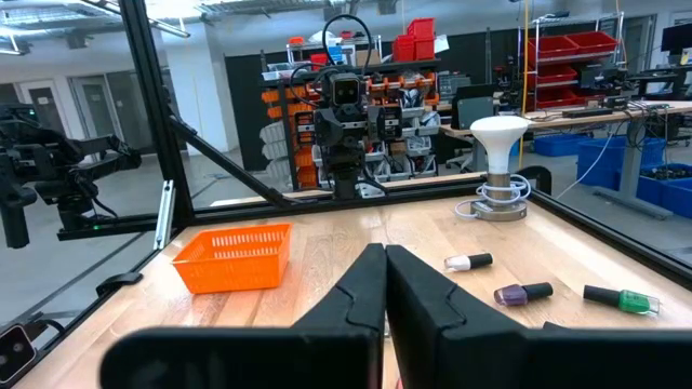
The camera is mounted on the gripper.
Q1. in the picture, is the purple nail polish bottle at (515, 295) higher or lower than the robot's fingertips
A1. lower

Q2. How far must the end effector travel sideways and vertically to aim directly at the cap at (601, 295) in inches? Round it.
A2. right: 10 inches, down: 7 inches

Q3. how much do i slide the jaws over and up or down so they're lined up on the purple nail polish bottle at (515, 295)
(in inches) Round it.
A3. right: 7 inches, down: 7 inches

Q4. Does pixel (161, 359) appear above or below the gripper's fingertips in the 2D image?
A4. below

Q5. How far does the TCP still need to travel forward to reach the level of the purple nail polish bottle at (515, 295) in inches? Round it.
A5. 9 inches

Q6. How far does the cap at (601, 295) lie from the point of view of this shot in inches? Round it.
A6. 14 inches

